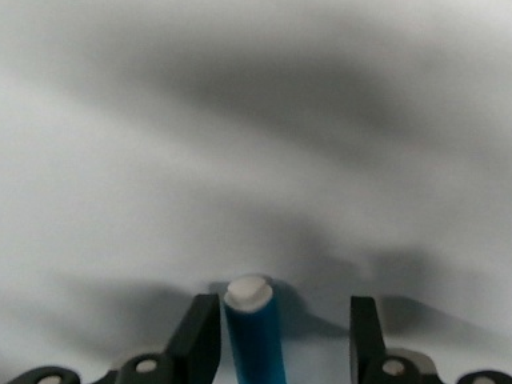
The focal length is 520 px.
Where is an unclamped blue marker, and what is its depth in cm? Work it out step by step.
Location: (262, 370)
Edges: (234, 371), (285, 364)
Size in pixels = √((285 − 234)² + (371 − 364)²) = 51 px
True size ≈ 1.6 cm
Distance = focal length × true size / size in pixels = 520 × 1.6 / 51 = 16.3 cm
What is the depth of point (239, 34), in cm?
14.6
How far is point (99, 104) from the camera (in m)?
0.15
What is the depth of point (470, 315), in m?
0.17
